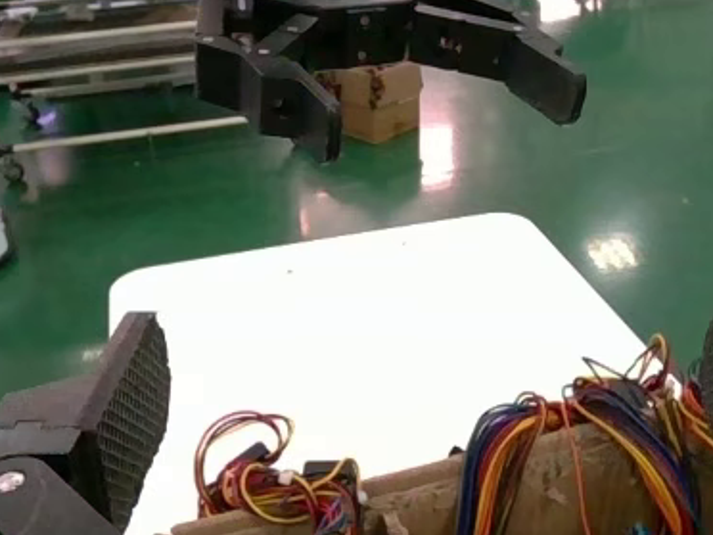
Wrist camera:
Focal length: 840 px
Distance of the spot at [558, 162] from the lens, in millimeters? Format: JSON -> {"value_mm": 2658}
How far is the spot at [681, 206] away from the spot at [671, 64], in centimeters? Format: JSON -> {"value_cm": 120.1}
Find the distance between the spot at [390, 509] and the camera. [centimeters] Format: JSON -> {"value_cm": 39.3}
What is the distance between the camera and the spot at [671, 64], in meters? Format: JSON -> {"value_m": 3.345}
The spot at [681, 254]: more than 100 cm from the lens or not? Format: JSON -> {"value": true}
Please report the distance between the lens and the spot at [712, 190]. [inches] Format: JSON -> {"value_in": 96.3}
